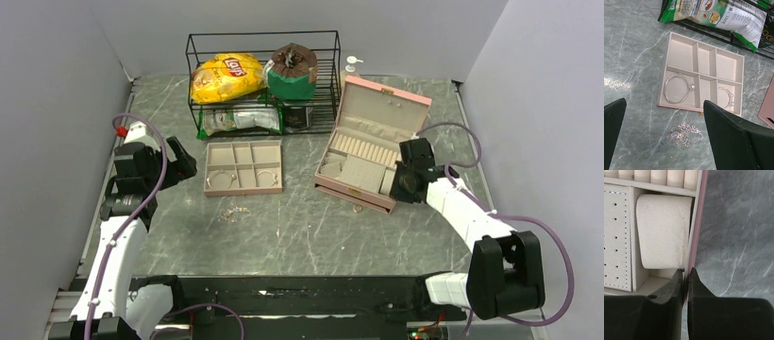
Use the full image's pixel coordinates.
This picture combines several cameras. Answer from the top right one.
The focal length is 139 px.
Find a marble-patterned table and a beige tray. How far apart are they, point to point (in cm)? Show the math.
Marble-patterned table: at (609, 53), depth: about 28.9 cm
Beige tray: at (680, 53), depth: about 34.4 cm
Difference in the image plane: about 15.3 cm
Depth difference = 34.4 - 28.9 = 5.5 cm
Straight-line distance = sqrt(difference in the image plane^2 + depth difference^2) = sqrt(15.3^2 + 5.5^2) = 16.3 cm
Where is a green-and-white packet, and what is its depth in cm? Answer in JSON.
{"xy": [716, 14], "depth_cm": 28.3}
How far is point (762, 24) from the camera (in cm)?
31.2
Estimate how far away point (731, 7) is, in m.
0.276
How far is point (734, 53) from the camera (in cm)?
37.4
